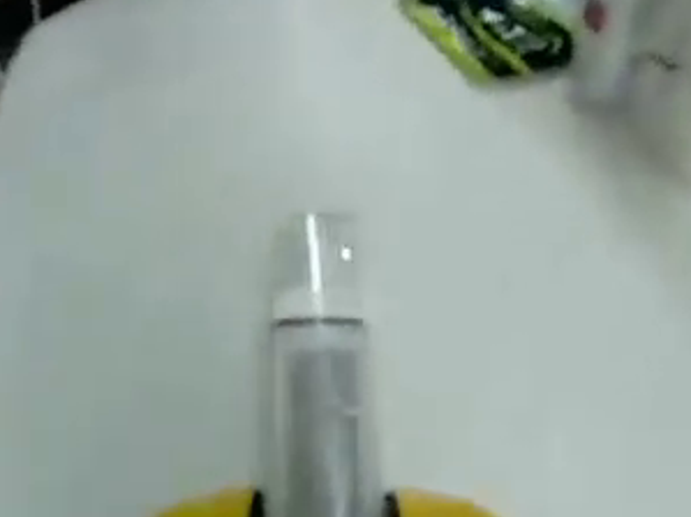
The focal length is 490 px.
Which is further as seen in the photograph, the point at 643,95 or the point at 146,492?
the point at 643,95

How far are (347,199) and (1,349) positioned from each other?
0.560 feet

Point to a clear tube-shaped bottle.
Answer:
(322,421)

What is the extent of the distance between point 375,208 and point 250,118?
0.294 ft

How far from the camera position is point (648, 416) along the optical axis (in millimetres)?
127

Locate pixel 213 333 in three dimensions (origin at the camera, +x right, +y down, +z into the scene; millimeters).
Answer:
(-47, 27, 167)

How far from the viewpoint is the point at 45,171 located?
24.3 cm

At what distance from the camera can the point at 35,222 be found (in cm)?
22.0

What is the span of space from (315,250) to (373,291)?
28mm

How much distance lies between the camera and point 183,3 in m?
0.34

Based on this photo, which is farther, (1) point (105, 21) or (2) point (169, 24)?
(1) point (105, 21)

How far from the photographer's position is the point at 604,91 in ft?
0.61

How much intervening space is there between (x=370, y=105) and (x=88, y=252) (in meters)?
0.15

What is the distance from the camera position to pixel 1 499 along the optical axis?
0.450 feet

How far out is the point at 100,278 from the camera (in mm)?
191

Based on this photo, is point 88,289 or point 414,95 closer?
point 88,289

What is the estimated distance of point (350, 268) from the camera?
173 millimetres

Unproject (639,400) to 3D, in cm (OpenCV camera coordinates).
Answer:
(9.5, 4.5, 13.0)
